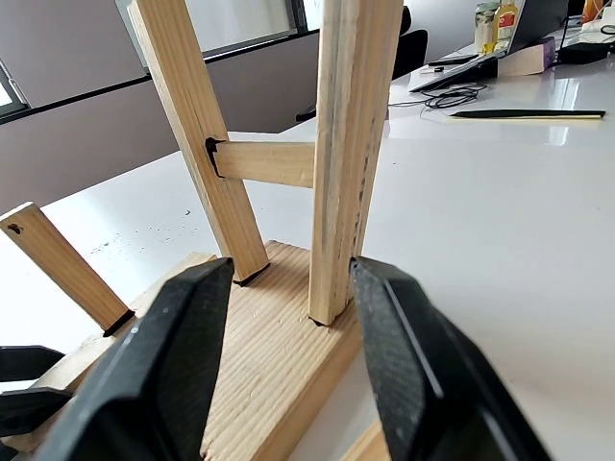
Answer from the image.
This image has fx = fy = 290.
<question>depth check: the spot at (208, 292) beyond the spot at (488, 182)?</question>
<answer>no</answer>
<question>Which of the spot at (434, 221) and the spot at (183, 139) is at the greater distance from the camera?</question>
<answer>the spot at (434, 221)</answer>
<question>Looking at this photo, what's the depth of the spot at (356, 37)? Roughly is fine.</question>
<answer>0.11 m</answer>
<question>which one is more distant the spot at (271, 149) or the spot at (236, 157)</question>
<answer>the spot at (236, 157)</answer>
